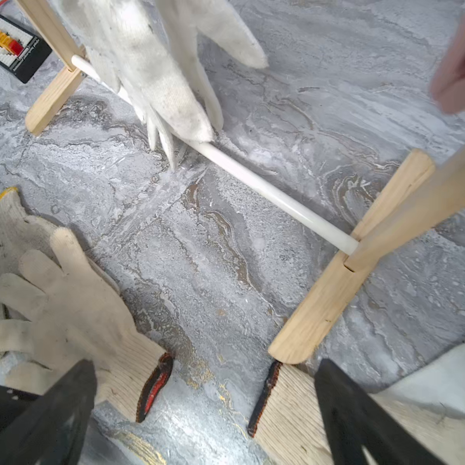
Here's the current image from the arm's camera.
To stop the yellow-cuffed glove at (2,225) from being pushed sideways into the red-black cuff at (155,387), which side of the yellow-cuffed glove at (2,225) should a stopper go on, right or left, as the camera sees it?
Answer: right
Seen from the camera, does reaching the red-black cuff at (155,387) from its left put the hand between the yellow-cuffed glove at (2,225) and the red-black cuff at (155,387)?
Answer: yes
